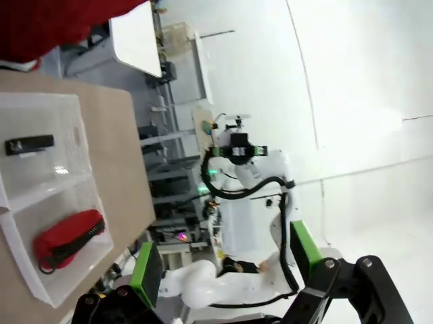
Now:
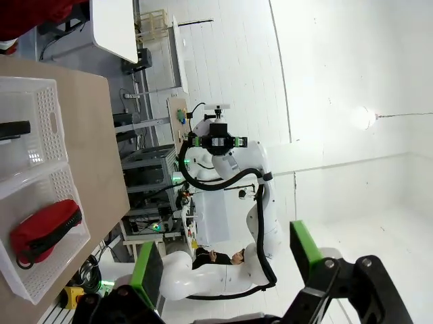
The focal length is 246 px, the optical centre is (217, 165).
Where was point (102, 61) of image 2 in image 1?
[126, 75]
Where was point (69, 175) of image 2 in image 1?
[92, 186]
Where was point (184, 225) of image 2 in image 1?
[210, 235]
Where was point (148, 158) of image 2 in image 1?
[175, 170]
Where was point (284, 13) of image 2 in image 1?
[304, 20]
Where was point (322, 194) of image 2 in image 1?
[350, 202]
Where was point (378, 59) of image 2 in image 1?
[400, 61]
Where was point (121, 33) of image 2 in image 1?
[142, 47]
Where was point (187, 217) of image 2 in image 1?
[214, 227]
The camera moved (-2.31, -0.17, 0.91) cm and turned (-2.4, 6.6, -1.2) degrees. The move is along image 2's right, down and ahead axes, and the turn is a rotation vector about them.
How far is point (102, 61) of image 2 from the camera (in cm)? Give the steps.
Match in image 1: (126, 75)
Lens distortion: too large to triangulate
Estimated depth ≈ 266.1 cm
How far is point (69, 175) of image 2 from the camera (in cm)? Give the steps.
Match in image 1: (92, 186)
Lens distortion: too large to triangulate
Estimated depth ≈ 54.3 cm
